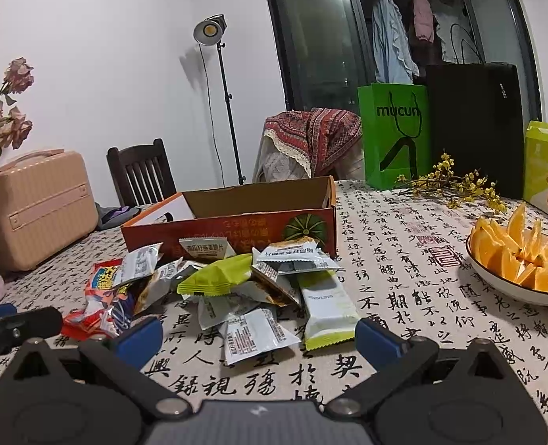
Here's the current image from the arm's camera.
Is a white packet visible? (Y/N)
Y.
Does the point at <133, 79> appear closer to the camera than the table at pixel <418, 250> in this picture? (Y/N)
N.
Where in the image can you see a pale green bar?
<327, 311>
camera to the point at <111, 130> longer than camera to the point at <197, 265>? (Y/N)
Y.
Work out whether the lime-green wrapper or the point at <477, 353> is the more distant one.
The lime-green wrapper.
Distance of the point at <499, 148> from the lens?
21.0 inches.
